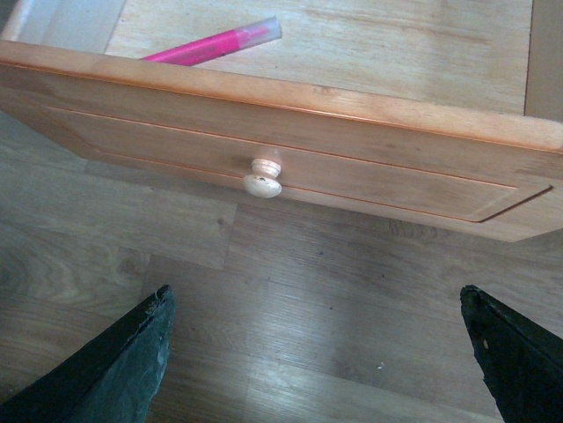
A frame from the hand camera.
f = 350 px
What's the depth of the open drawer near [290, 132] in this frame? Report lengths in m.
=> ~0.166 m.
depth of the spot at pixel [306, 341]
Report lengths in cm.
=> ~49.9 cm.
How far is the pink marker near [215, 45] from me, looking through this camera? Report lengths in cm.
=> ~27.4 cm.
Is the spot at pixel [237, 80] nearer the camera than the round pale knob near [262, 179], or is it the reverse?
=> The spot at pixel [237, 80].
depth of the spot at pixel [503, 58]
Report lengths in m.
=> ~0.256 m.
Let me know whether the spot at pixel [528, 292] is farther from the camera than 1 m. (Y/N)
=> N.
